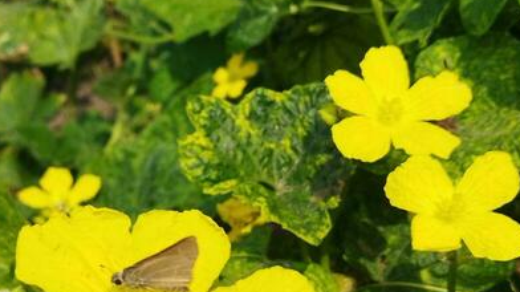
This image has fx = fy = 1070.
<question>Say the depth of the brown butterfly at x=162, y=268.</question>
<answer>About 25.9 cm</answer>
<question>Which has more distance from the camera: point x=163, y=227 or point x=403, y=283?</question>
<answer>Point x=403, y=283</answer>
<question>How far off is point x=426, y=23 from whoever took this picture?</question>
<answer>About 40.7 cm</answer>
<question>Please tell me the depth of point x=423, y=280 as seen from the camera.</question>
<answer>About 37.3 cm</answer>
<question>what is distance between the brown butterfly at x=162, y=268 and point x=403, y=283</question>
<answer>About 14.4 cm</answer>
